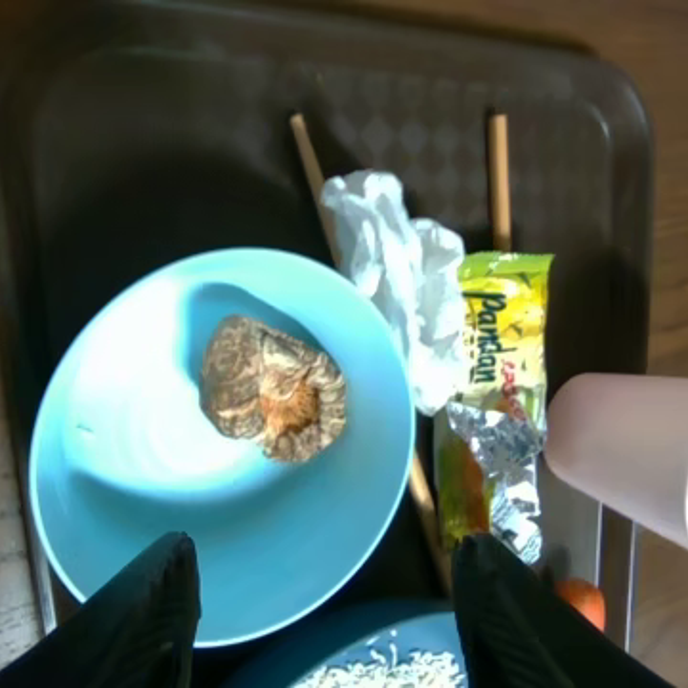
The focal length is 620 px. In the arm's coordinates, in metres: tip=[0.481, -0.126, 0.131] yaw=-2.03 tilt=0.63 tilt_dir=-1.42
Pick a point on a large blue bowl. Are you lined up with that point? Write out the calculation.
Large blue bowl: pixel (140, 476)
Where the gripper would land if lowered straight down: (124, 404)
Error right in the image ≈ 0.005 m
Error up in the image ≈ -0.026 m
Image right, in the arm's axes = (cos(yaw), sin(yaw)) = (cos(-2.03), sin(-2.03)) = (-0.443, -0.896)
Image up, in the arm's axes = (-sin(yaw), cos(yaw)) = (0.896, -0.443)
Move = error right × image right + error up × image up = 0.005 × (-0.443, -0.896) + (-0.026) × (0.896, -0.443) = (-0.026, 0.007) m
Target = tip + move = (0.481, -0.126) + (-0.026, 0.007) = (0.455, -0.119) m
Length of the move = √((-0.026)² + 0.007²) = 0.027 m
Lined up (within 0.02 m)? 0.027 ≥ 0.02, so no
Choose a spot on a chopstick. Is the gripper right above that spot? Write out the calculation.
Chopstick: pixel (306, 155)
Where the gripper would land if lowered straight down: (124, 404)
Error right in the image ≈ 0.065 m
Error up in the image ≈ 0.087 m
Image right, in the arm's axes = (cos(yaw), sin(yaw)) = (cos(-2.03), sin(-2.03)) = (-0.443, -0.896)
Image up, in the arm's axes = (-sin(yaw), cos(yaw)) = (0.896, -0.443)
Move = error right × image right + error up × image up = 0.065 × (-0.443, -0.896) + 0.087 × (0.896, -0.443) = (0.049, -0.097) m
Target = tip + move = (0.481, -0.126) + (0.049, -0.097) = (0.530, -0.223) m
Length of the move = √(0.049² + (-0.097)²) = 0.109 m
Lined up (within 0.02 m)? 0.109 ≥ 0.02, so no
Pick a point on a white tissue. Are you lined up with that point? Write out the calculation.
White tissue: pixel (404, 251)
Where the gripper would land if lowered straight down: (124, 404)
Error right in the image ≈ 0.075 m
Error up in the image ≈ 0.052 m
Image right, in the arm's axes = (cos(yaw), sin(yaw)) = (cos(-2.03), sin(-2.03)) = (-0.443, -0.896)
Image up, in the arm's axes = (-sin(yaw), cos(yaw)) = (0.896, -0.443)
Move = error right × image right + error up × image up = 0.075 × (-0.443, -0.896) + 0.052 × (0.896, -0.443) = (0.013, -0.090) m
Target = tip + move = (0.481, -0.126) + (0.013, -0.090) = (0.494, -0.216) m
Length of the move = √(0.013² + (-0.090)²) = 0.091 m
Lined up (within 0.02 m)? 0.091 ≥ 0.02, so no
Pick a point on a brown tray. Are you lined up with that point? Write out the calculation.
Brown tray: pixel (140, 172)
Where the gripper would land if lowered straight down: (124, 404)
Error right in the image ≈ 0.007 m
Error up in the image ≈ 0.076 m
Image right, in the arm's axes = (cos(yaw), sin(yaw)) = (cos(-2.03), sin(-2.03)) = (-0.443, -0.896)
Image up, in the arm's axes = (-sin(yaw), cos(yaw)) = (0.896, -0.443)
Move = error right × image right + error up × image up = 0.007 × (-0.443, -0.896) + 0.076 × (0.896, -0.443) = (0.065, -0.040) m
Target = tip + move = (0.481, -0.126) + (0.065, -0.040) = (0.546, -0.166) m
Length of the move = √(0.065² + (-0.040)²) = 0.076 m
Lined up (within 0.02 m)? 0.076 ≥ 0.02, so no
